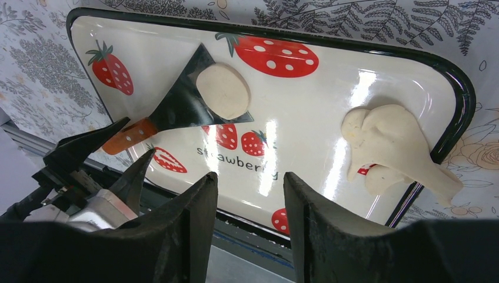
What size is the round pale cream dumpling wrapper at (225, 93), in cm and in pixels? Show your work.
True span ~ 5.4 cm
Edge pixels: (208, 66), (240, 115)
Apparent span = sqrt((240 - 208)**2 + (115 - 66)**2) = 59 px
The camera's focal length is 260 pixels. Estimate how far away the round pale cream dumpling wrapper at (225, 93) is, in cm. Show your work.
Depth = focal length * true span / apparent span = 260 * 5.4 / 59 = 23.8 cm
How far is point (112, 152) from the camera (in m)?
0.339
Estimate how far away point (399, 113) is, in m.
0.182
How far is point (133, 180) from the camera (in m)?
0.288
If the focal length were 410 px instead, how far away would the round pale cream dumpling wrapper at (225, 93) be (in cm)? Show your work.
Depth = focal length * true span / apparent span = 410 * 5.4 / 59 = 37.5 cm
